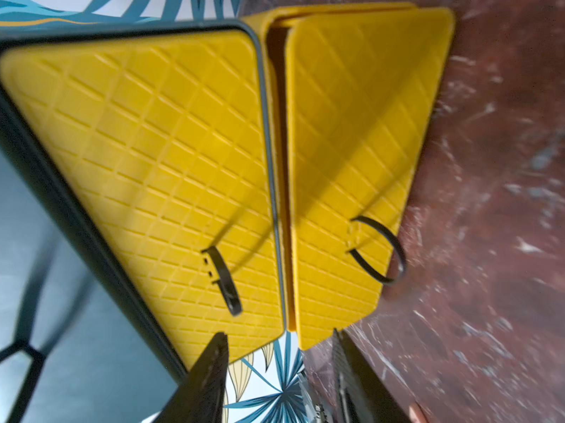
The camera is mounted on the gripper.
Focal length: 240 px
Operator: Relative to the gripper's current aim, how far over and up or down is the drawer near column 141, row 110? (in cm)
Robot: left: 4.5 cm, up: 8.0 cm
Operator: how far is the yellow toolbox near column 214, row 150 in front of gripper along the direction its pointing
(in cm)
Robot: 2.9 cm
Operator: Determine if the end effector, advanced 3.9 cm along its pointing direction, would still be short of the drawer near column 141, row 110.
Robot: no
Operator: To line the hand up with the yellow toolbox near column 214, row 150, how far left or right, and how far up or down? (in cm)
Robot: left: 2.6 cm, up: 6.5 cm
